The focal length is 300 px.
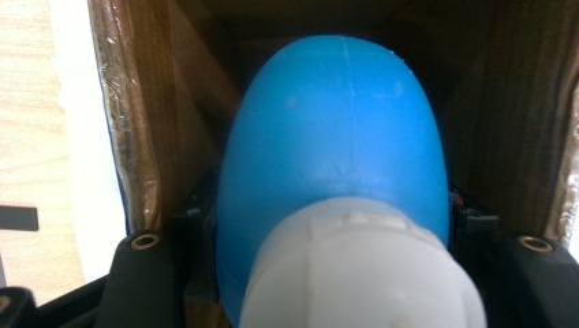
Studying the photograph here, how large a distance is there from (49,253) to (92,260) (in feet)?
0.146

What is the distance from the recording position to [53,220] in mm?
256

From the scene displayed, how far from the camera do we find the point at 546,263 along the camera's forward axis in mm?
60

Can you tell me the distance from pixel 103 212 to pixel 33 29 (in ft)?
0.491

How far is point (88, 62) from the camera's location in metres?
0.222

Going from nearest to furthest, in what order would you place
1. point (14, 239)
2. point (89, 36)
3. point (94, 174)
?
point (89, 36) → point (94, 174) → point (14, 239)

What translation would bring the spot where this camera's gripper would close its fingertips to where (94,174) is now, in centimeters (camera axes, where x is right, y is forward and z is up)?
(-16.8, 12.6, 0.0)

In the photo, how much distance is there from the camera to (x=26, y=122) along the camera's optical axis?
0.239 metres

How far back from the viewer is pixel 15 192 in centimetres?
25.1

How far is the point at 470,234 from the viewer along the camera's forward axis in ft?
0.242

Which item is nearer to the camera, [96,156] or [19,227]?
[96,156]

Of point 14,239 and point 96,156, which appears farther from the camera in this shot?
point 14,239

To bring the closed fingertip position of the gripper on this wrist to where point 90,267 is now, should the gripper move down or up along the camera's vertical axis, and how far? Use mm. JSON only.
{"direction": "down", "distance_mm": 81}

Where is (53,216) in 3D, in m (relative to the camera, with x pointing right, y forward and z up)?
(-0.205, 0.255, -0.045)

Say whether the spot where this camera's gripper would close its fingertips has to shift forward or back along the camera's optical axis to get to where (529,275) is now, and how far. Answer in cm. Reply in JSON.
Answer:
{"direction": "back", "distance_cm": 5.5}

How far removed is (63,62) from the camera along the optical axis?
0.223m

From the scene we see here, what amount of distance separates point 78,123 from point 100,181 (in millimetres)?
48

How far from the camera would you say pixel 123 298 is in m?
0.055

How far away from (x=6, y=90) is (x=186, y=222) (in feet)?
0.874

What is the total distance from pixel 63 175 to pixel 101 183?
3.8 centimetres

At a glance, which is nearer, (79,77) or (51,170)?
(79,77)

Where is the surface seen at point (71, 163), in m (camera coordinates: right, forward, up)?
(-0.179, 0.241, 0.001)

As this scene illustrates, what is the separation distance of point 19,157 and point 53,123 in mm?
44

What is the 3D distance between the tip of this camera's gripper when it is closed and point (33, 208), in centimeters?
27.2

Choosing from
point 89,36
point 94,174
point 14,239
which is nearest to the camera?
point 89,36

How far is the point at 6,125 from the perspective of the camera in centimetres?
24.0

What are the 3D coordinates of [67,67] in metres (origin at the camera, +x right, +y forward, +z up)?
(-0.169, 0.224, 0.074)
